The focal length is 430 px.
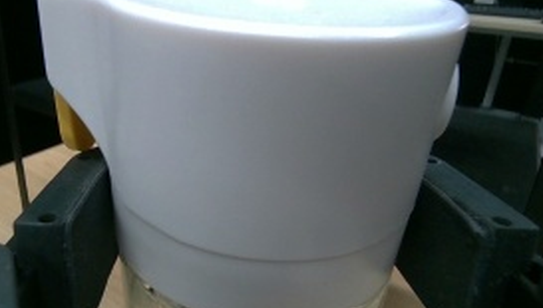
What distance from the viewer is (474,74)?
2.09 m

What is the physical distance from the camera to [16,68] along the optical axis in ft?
3.52

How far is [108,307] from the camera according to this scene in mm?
295

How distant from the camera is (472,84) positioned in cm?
211.3

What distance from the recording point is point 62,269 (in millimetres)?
65

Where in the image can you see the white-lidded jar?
(261, 104)

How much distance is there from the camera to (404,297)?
12.25 inches

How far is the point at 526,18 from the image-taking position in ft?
5.19

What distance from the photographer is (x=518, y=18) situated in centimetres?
158.4
